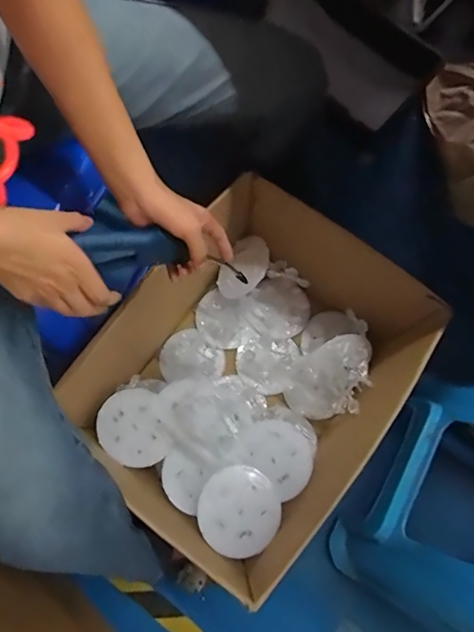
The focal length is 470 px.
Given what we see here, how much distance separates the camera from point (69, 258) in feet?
1.309

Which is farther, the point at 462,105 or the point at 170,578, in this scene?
the point at 462,105

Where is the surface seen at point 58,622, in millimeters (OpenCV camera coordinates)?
(-254, 435, 662)

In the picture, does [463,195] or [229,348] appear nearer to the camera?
[229,348]

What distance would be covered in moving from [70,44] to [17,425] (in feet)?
1.152

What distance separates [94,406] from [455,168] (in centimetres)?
96.1

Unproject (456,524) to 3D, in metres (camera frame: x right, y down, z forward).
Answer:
(0.491, 0.467, 1.044)

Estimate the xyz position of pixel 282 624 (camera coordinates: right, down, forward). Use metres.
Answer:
(0.088, 0.599, 0.907)

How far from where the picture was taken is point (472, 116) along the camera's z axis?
1.090 m

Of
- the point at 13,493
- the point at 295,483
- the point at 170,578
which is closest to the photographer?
the point at 13,493

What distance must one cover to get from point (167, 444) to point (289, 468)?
212mm

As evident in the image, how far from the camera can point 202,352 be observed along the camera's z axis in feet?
3.159

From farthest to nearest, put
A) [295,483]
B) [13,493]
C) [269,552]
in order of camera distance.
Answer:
[295,483], [269,552], [13,493]

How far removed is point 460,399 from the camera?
739 millimetres

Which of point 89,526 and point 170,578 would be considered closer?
point 89,526

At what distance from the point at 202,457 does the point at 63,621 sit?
0.993 feet

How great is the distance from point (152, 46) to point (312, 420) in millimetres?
727

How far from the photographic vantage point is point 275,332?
0.956 metres

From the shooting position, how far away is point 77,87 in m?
0.402

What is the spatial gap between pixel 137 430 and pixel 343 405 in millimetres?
357

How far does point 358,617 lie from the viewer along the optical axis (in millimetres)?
891

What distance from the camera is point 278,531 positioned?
2.309ft

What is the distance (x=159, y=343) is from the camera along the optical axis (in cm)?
93.3
